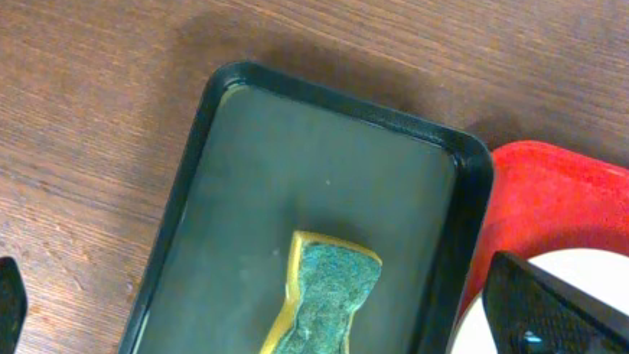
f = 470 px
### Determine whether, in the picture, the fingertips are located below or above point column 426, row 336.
above

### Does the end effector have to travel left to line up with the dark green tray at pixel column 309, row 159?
no

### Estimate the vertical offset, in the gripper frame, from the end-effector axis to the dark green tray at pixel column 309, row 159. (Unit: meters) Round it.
0.10 down

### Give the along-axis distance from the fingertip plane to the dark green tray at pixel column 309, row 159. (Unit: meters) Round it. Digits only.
0.21

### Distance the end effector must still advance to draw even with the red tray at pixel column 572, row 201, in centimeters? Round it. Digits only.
20

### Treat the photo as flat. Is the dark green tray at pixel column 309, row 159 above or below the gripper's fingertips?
above

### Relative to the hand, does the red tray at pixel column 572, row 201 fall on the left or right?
right

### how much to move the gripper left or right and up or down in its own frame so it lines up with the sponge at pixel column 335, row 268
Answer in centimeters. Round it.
5 to the right; 14 down

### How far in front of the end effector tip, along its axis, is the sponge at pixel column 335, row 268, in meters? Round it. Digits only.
0.15

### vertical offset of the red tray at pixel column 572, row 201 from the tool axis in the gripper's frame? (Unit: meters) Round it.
0.13 down

